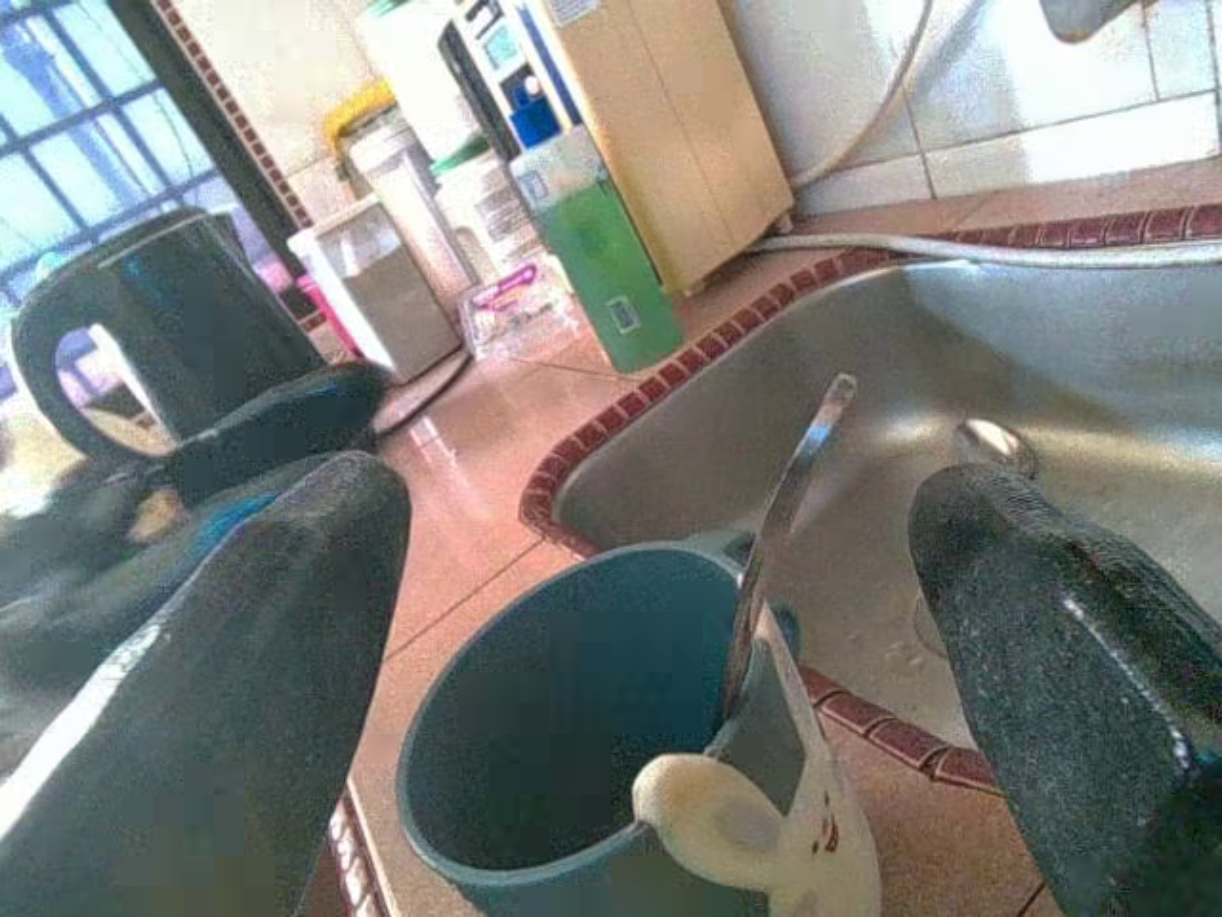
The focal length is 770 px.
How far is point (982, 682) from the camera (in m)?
0.08
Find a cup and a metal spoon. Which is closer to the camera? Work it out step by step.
Cup: pixel (739, 820), depth ≈ 12.6 cm
Metal spoon: pixel (787, 497), depth ≈ 9.1 cm
Compare the depths: 9.1 < 12.6
Closer to the camera: metal spoon
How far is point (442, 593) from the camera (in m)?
0.43
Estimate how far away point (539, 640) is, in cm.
19.5
